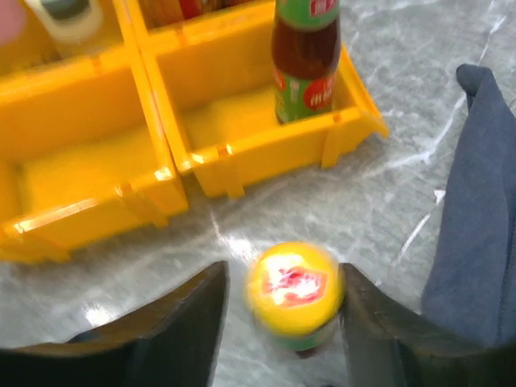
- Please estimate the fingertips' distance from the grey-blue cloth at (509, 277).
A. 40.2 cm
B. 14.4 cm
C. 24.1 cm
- C
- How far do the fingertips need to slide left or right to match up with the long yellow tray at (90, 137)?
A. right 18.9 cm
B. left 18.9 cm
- B
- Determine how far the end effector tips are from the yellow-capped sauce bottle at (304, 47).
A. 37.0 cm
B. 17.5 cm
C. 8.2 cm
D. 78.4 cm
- B
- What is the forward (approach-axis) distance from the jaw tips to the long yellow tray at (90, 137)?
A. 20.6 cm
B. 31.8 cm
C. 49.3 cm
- A
